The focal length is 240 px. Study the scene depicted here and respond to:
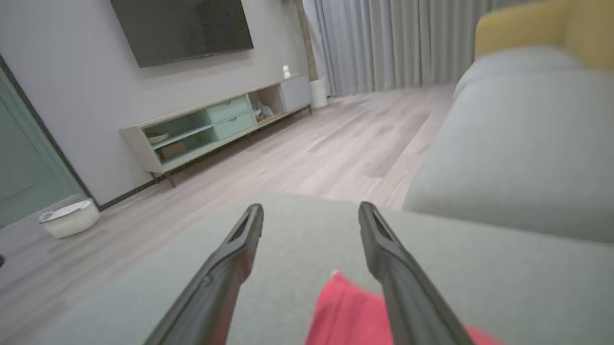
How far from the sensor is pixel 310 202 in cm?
47.2

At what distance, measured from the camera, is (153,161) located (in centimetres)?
183.1

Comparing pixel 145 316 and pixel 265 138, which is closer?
pixel 145 316

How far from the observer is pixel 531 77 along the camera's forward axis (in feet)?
2.892

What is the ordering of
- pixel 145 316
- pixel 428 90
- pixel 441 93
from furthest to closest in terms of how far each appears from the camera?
pixel 428 90, pixel 441 93, pixel 145 316

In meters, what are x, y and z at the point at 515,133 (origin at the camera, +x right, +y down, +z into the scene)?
(0.466, -0.131, 0.513)

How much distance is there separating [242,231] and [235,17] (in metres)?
2.918

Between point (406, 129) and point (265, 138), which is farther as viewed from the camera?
point (265, 138)

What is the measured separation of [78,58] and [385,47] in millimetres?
3301

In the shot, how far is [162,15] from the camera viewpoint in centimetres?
182.4

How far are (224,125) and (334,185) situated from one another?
132.6 centimetres

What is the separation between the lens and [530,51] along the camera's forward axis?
1.558 metres

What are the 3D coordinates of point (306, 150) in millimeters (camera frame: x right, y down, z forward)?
(-9, -337, 1912)

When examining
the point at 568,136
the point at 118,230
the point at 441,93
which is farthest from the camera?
the point at 441,93

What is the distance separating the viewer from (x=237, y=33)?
235.8 cm

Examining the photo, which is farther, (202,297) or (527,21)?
(527,21)

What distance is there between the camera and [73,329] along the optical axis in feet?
1.055

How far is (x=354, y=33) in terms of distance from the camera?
332.3 cm

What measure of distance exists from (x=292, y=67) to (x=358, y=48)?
3.472 feet

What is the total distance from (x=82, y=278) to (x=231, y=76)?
2.160m

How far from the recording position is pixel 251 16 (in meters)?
2.547

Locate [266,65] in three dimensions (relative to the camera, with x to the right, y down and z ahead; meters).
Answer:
(-0.488, -1.506, 2.809)

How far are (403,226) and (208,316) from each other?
1.072ft
